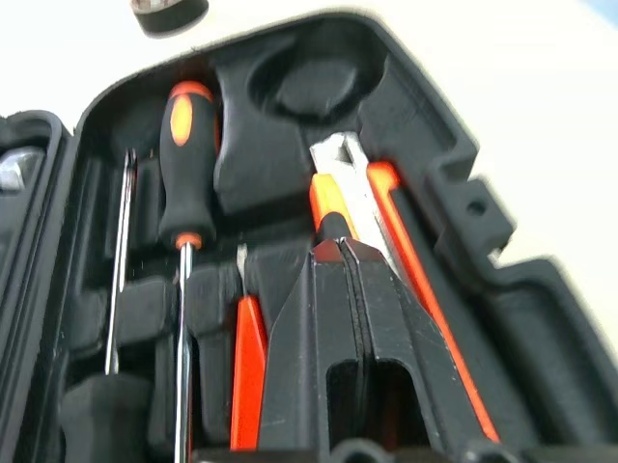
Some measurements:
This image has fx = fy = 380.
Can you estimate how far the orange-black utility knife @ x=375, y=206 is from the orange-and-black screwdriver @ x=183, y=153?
7.5 cm
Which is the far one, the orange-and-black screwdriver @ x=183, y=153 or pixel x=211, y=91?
pixel x=211, y=91
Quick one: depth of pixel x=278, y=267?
11.4 cm
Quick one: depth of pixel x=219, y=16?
25.2 cm
